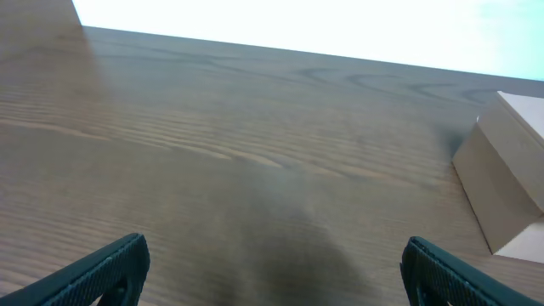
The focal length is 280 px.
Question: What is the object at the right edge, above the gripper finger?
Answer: A pale, box-shaped object

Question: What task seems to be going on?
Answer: Unclear; the gripper is open and empty

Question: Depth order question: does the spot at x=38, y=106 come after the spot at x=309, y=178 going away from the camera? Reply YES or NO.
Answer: YES

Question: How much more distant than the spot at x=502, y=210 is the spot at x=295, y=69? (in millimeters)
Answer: By about 266 mm.

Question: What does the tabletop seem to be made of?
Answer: It seems to be made of wood or a wood-grain laminate.

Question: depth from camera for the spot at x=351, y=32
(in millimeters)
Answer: It's roughly 544 mm from the lens.

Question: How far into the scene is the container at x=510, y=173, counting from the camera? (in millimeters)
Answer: Depth: 247 mm.

